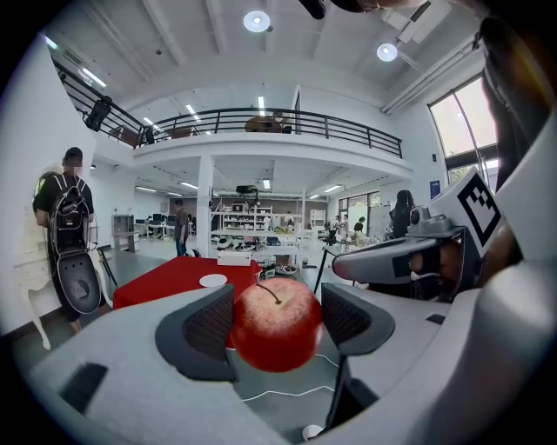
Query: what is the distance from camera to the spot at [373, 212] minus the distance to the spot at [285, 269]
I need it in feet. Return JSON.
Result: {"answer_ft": 5.4}
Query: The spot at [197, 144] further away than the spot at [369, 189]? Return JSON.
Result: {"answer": false}
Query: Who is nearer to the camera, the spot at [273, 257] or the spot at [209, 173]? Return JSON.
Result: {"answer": "spot at [209, 173]"}
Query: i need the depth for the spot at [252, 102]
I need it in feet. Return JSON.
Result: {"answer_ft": 13.1}
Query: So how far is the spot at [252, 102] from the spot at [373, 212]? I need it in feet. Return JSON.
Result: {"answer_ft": 20.1}
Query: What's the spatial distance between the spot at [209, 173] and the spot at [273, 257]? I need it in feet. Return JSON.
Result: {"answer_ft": 8.0}
